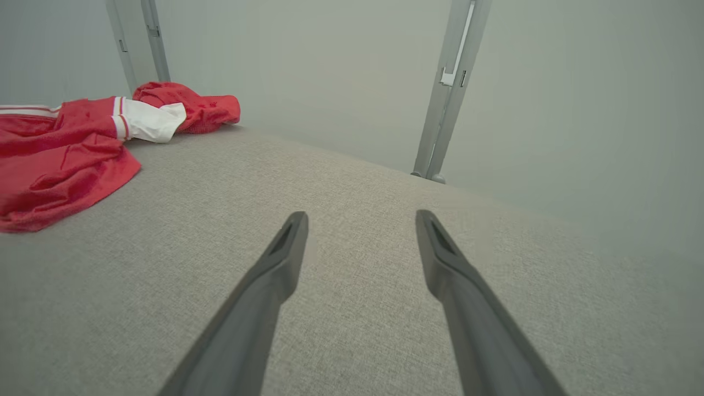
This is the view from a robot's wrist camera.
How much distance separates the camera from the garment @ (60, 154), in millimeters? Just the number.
297
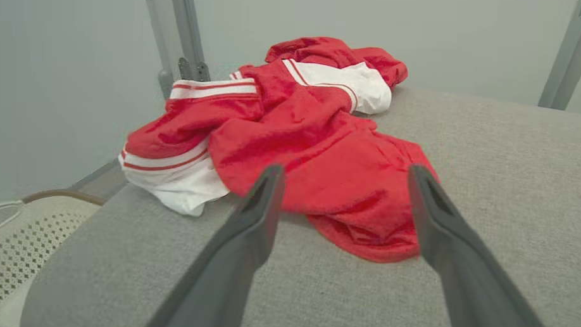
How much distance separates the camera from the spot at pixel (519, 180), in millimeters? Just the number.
267
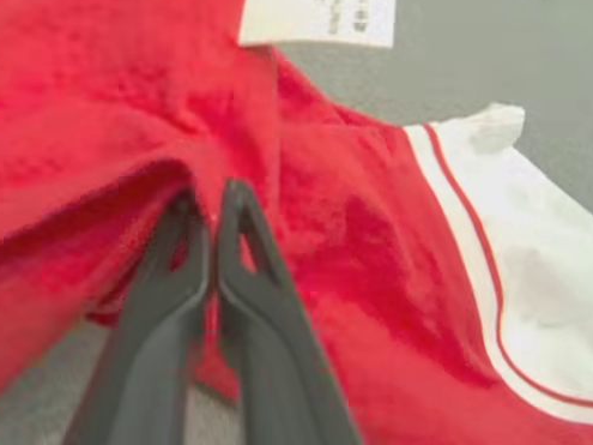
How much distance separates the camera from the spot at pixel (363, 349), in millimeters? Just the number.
197
